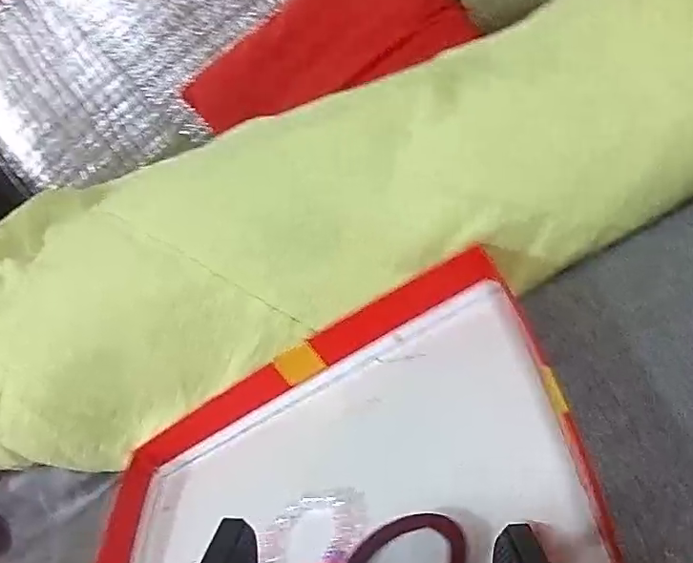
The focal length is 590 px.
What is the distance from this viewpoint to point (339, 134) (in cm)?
34.9

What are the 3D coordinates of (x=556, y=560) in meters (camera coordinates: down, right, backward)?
(0.089, 0.068, -0.166)

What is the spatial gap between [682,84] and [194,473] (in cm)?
36.5

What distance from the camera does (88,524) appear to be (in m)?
0.41

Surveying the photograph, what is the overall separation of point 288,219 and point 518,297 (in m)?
0.14

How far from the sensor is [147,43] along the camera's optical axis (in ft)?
2.80

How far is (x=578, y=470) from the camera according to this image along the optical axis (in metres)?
0.18

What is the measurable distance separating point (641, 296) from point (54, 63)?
0.96 metres

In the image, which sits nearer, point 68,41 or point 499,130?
point 499,130

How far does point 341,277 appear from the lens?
1.102ft

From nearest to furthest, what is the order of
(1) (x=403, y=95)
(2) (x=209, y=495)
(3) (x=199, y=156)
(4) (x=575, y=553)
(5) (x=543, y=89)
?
1. (4) (x=575, y=553)
2. (5) (x=543, y=89)
3. (2) (x=209, y=495)
4. (1) (x=403, y=95)
5. (3) (x=199, y=156)

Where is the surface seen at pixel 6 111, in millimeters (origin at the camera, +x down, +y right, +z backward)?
(-330, -605, -899)

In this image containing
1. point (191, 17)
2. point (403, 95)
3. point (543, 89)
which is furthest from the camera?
point (191, 17)

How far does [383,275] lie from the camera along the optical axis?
0.33 metres

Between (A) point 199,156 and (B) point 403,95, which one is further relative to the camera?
(A) point 199,156

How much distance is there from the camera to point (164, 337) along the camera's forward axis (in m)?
0.37

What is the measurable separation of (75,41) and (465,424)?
3.000 ft

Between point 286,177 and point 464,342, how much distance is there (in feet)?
0.48

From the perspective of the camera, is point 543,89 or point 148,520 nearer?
point 543,89

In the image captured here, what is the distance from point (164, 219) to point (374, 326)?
15.8cm

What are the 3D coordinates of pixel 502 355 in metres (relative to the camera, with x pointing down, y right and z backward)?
(0.033, 0.072, -0.263)

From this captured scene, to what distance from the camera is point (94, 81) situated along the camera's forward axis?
2.888ft

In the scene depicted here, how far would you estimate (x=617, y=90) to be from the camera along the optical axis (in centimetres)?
27.2
